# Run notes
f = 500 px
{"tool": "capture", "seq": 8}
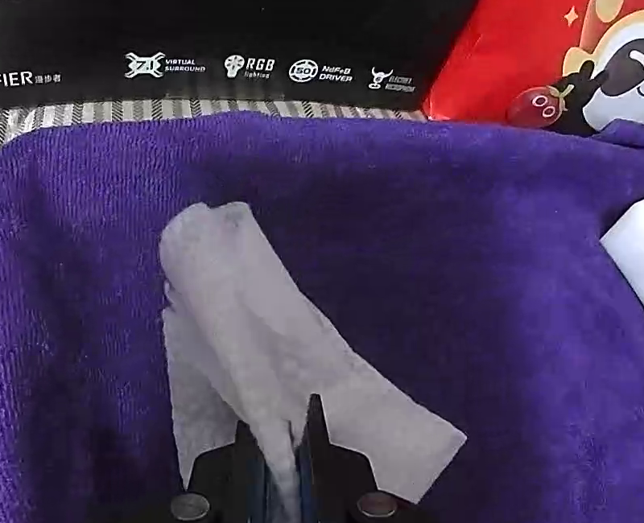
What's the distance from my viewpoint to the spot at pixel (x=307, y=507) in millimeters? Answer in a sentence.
From where the picture was taken, the spot at pixel (x=307, y=507) is about 80 millimetres away.
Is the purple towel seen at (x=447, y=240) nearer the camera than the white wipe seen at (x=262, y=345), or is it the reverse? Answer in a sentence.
Of the purple towel seen at (x=447, y=240) and the white wipe seen at (x=262, y=345), the one in front from the camera's view is the white wipe.
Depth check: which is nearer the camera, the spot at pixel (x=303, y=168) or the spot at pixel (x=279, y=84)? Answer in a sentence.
Measured from the camera, the closer of the spot at pixel (x=303, y=168) and the spot at pixel (x=279, y=84) is the spot at pixel (x=303, y=168).
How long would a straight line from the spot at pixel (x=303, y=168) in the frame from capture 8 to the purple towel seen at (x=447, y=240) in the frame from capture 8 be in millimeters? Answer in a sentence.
As the crow flies, the spot at pixel (x=303, y=168) in the frame from capture 8 to the purple towel seen at (x=447, y=240) in the frame from capture 8 is 63 millimetres.
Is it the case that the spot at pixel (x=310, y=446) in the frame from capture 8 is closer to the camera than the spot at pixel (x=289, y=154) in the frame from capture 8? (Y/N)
Y
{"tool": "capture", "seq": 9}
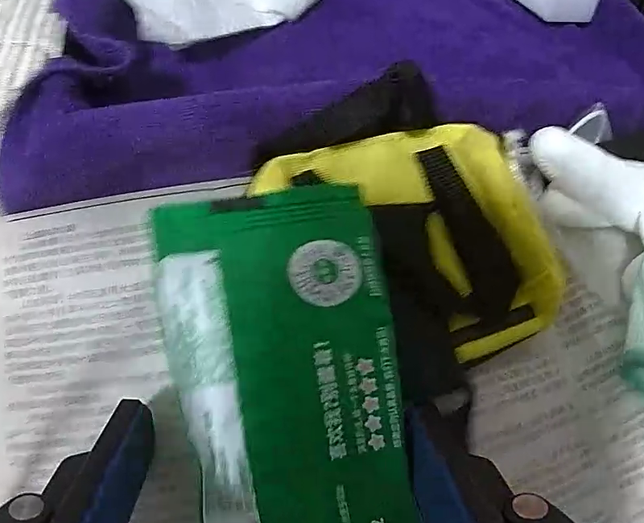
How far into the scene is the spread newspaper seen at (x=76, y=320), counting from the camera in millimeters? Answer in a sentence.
The z-distance from the camera to the spread newspaper seen at (x=76, y=320) is 127 millimetres.
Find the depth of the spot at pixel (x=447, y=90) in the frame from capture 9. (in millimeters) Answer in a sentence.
The range from the camera to the spot at pixel (x=447, y=90) in the frame from capture 9 is 152 millimetres.
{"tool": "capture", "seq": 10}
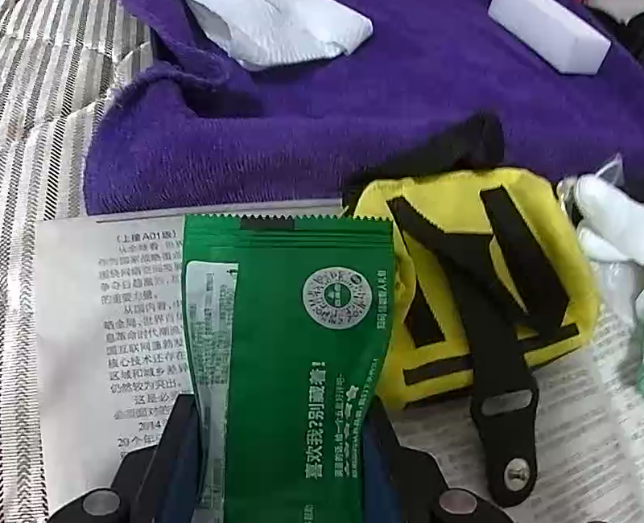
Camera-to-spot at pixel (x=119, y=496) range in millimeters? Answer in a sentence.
The spot at pixel (x=119, y=496) lies at roughly 73 millimetres from the camera.
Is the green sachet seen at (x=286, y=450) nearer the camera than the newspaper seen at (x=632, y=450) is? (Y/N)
Y
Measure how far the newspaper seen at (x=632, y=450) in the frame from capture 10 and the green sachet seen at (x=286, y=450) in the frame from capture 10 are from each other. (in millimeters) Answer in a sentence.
The 3D distance between the newspaper seen at (x=632, y=450) in the frame from capture 10 and the green sachet seen at (x=286, y=450) in the frame from capture 10 comes to 137 millimetres.
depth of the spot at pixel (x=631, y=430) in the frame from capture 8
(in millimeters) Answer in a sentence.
From where the picture was taken, the spot at pixel (x=631, y=430) in the frame from capture 8 is about 162 millimetres away.
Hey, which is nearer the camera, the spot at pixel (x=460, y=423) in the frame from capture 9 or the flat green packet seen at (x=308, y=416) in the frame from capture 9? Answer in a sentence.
Of the flat green packet seen at (x=308, y=416) in the frame from capture 9 and the spot at pixel (x=460, y=423) in the frame from capture 9, the one nearer the lens is the flat green packet seen at (x=308, y=416) in the frame from capture 9.
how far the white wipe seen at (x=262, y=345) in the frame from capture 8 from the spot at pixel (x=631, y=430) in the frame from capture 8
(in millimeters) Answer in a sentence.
The segment joining the white wipe seen at (x=262, y=345) in the frame from capture 8 and the spot at pixel (x=631, y=430) in the frame from capture 8 has a length of 156 millimetres.
